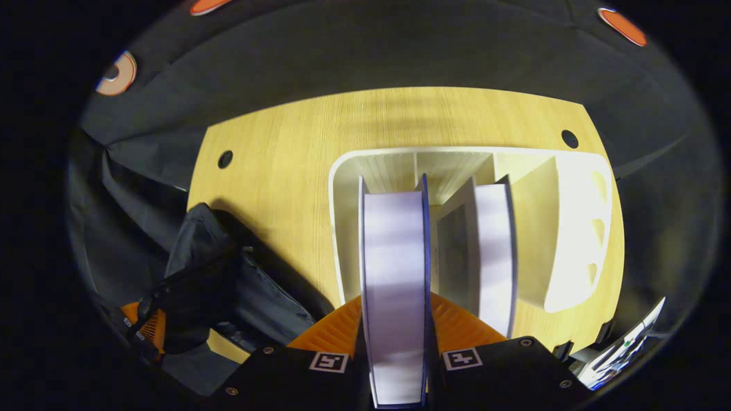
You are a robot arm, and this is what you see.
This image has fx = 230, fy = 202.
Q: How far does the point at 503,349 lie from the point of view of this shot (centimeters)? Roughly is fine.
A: 6 cm
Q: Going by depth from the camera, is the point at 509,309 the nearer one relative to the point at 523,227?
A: yes
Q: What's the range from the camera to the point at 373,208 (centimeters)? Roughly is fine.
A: 12 cm
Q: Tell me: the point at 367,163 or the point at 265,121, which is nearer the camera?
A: the point at 367,163
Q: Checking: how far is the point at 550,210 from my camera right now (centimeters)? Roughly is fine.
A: 19 cm
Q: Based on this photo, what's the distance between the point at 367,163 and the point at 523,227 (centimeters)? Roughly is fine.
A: 25 cm
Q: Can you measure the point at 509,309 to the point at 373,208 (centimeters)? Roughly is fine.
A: 13 cm
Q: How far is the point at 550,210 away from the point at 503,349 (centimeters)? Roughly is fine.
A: 22 cm
